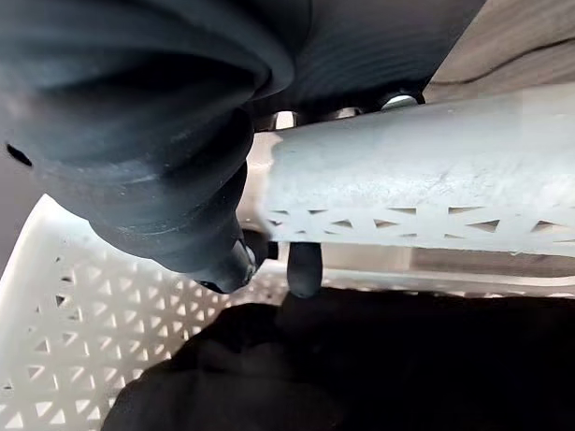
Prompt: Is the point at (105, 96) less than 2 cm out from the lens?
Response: No.

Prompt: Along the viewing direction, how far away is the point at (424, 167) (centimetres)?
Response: Estimated at 8.1 cm.

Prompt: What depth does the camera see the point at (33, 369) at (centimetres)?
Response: It's about 12.8 cm away.

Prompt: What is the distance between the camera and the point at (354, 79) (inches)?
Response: It's roughly 3.0 in from the lens.

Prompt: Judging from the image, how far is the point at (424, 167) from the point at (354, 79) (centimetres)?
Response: About 3.0 cm.

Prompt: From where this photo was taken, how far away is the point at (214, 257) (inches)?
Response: The point at (214, 257) sits about 3.2 in away.

